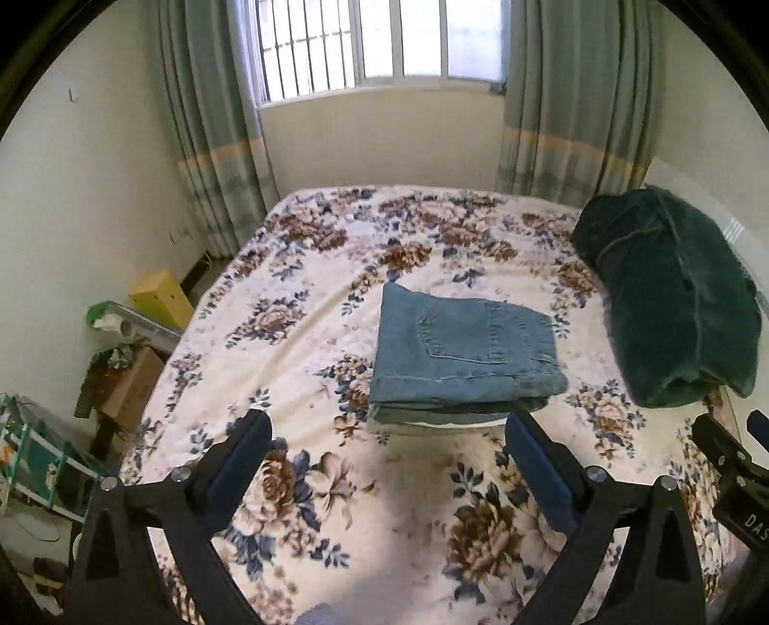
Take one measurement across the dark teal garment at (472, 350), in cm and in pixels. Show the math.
True size ≈ 21.8 cm
Edge pixels: (463, 423), (480, 299)
Size in pixels = √((480 - 463)² + (423 - 299)²) = 125 px
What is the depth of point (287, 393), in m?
0.59
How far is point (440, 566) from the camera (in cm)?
36.1
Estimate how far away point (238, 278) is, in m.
0.88
